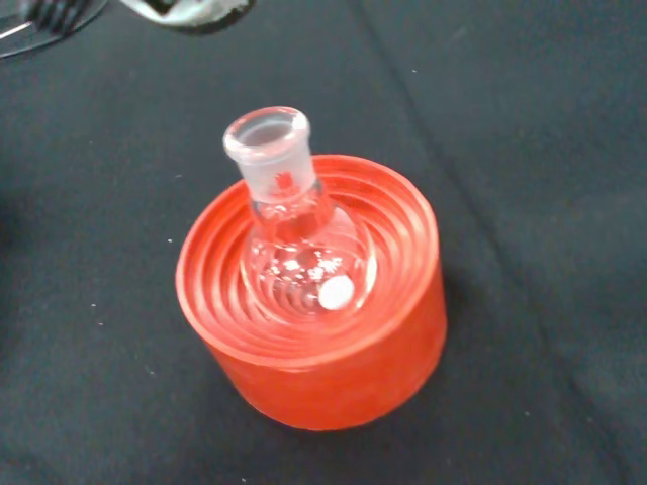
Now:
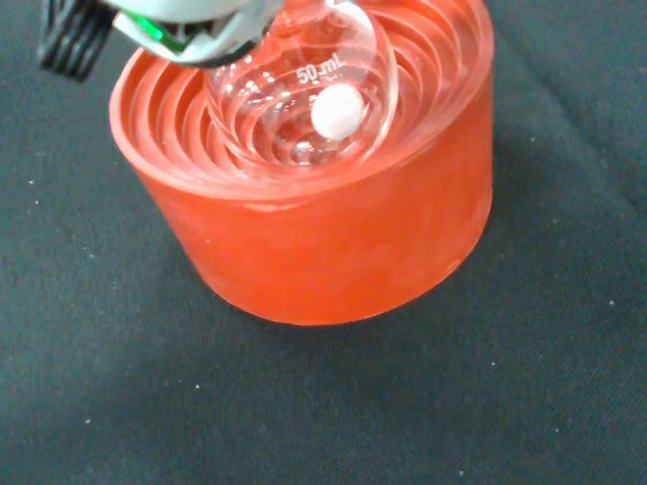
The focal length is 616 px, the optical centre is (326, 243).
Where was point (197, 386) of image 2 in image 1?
[243, 479]
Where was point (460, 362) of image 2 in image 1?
[425, 458]
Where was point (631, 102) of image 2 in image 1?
[545, 247]
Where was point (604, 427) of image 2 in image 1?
out of view
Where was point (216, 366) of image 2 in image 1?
[255, 463]
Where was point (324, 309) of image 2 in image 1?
[330, 422]
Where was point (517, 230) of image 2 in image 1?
[464, 354]
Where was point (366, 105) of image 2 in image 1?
[354, 285]
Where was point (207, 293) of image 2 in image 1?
[243, 404]
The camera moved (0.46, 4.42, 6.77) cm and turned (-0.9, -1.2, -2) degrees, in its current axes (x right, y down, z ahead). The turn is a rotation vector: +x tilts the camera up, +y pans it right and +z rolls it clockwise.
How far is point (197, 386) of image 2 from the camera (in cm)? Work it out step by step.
Match in image 1: (243, 479)
Lens distortion: small
Without the rotation = (243, 479) rotated by (0.9, 1.2, 2) degrees = (249, 465)
Parallax in y = 465 − 386 = 79 px
Pixels from centre = 465 − 243 = 222 px
Depth = (focal length × move down − pixels from centre × move ahead) ÷ parallax = (616 × 4.42 − 222 × 6.77) ÷ 79 = (2722.72 − 1502.94) ÷ 79 = 1219.78 ÷ 79 = 15.4 cm
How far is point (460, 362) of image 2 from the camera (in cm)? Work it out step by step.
Match in image 1: (425, 458)
Lens distortion: small
Without the rotation = (425, 458) rotated by (0.9, 1.2, 2) degrees = (430, 451)
Parallax in y = 451 − 362 = 89 px
Pixels from centre = 451 − 243 = 208 px
Depth = (focal length × move down − pixels from centre × move ahead) ÷ parallax = (616 × 4.42 − 208 × 6.77) ÷ 89 = (2722.72 − 1408.16) ÷ 89 = 1314.56 ÷ 89 = 14.8 cm
